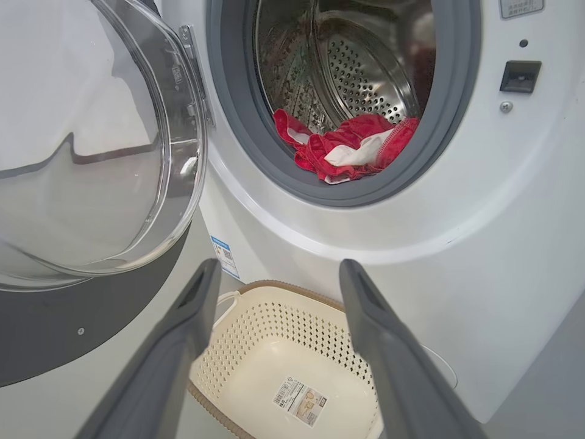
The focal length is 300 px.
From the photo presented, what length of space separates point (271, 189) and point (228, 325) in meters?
0.234

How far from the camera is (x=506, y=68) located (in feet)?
0.698

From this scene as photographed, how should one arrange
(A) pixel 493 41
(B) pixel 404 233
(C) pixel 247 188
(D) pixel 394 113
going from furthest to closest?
1. (D) pixel 394 113
2. (C) pixel 247 188
3. (B) pixel 404 233
4. (A) pixel 493 41

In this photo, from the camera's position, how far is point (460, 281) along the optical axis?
1.007ft

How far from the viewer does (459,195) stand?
28.2 cm

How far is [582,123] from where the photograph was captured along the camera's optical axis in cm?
19.1

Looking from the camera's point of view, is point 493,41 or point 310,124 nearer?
point 493,41

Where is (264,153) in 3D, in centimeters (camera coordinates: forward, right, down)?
(42.6, -4.1, -9.4)

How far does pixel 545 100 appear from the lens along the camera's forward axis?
0.208 meters

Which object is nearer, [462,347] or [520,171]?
[520,171]

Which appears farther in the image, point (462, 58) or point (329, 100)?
point (329, 100)

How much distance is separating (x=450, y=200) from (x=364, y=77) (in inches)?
15.39

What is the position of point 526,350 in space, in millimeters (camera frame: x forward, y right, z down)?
(299, 229, 128)

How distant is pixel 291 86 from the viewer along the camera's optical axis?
21.58 inches

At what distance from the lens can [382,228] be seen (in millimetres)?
360

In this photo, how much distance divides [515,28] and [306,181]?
10.19 inches

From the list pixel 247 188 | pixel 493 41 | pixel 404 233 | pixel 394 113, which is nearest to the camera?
pixel 493 41

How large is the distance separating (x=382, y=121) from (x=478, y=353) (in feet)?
1.060

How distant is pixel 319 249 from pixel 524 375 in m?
0.264

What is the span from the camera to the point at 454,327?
13.42 inches

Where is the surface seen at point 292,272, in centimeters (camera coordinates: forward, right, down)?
(49.8, -0.1, 8.9)

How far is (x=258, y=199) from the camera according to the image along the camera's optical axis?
18.76 inches

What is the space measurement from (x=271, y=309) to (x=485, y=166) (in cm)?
39.0
